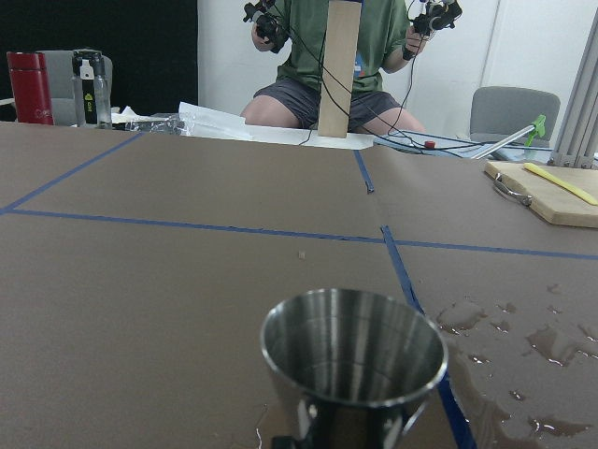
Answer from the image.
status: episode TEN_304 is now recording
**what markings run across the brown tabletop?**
blue tape lines

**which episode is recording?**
TEN_304

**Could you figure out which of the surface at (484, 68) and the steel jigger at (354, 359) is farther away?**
surface at (484, 68)

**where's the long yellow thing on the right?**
it's on top of the wooden board.

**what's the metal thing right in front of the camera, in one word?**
cup

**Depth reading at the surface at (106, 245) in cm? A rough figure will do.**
40

